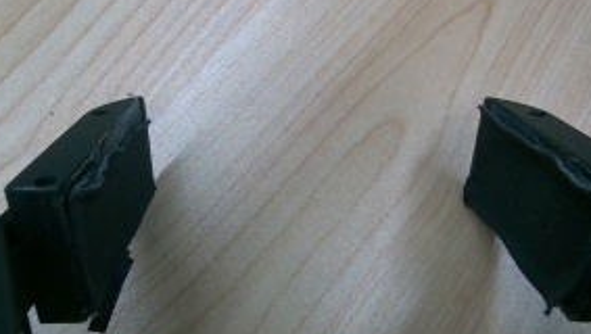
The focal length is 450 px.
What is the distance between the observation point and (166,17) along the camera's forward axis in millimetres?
120

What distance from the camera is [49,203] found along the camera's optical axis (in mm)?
61

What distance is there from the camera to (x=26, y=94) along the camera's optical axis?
110 millimetres

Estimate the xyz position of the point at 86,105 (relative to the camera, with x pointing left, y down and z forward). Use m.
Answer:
(0.052, -0.015, 0.110)

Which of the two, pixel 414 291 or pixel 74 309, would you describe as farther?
pixel 414 291

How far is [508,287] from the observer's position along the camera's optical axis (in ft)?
0.319

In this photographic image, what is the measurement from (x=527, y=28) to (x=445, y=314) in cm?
8.0

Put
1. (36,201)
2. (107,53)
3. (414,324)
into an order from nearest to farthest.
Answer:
(36,201) → (414,324) → (107,53)

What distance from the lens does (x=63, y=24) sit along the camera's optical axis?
0.118m

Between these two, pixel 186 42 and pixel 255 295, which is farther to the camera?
pixel 186 42

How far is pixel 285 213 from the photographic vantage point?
0.101 metres

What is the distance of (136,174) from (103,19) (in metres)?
0.059

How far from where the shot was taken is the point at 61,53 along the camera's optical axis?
4.53 inches

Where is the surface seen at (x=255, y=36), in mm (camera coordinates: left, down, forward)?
(11, -35, 119)

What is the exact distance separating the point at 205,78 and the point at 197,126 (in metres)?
0.014

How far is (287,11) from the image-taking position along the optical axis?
0.122 metres

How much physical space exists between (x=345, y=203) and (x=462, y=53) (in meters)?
0.053

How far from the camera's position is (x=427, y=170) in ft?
0.349

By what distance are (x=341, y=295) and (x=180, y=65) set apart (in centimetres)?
6.8

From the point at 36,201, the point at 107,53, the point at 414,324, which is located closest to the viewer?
the point at 36,201

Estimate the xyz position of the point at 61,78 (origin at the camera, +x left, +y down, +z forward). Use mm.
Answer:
(60, -23, 112)

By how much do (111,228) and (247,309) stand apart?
0.034m

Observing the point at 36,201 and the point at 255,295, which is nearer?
the point at 36,201
